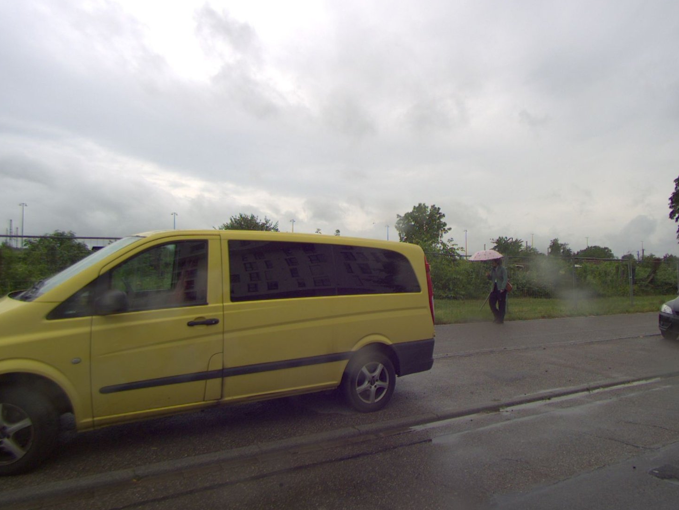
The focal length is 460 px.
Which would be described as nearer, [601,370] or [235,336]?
[235,336]

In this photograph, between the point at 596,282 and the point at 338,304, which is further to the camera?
the point at 596,282

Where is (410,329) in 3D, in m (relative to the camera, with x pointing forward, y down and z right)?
(5.30, 0.84, 0.82)

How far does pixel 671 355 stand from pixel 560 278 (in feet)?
63.5

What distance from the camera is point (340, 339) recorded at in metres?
4.78

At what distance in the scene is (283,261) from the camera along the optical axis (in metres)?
4.53

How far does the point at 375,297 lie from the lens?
5.04 metres

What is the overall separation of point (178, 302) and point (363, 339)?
192 cm

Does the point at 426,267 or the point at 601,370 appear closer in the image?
the point at 426,267

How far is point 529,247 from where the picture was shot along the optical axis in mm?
54948

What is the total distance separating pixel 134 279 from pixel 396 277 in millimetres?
2743

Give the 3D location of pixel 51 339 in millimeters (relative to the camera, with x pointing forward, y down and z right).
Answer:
(3559, 614, -2185)

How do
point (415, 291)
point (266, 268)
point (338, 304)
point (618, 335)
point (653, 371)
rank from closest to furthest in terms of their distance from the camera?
point (266, 268) → point (338, 304) → point (415, 291) → point (653, 371) → point (618, 335)

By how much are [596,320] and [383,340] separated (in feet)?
34.8

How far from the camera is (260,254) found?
4490 millimetres

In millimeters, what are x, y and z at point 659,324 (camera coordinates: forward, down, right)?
(9927, 1475, 7115)

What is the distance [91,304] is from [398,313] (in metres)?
3.04

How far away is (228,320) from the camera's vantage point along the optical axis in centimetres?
423

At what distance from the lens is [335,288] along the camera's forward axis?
480 cm

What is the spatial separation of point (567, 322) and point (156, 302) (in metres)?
11.6

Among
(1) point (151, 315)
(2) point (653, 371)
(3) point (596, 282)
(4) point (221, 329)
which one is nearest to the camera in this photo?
(1) point (151, 315)

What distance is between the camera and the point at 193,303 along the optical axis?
4.12m

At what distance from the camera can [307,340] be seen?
15.0 feet
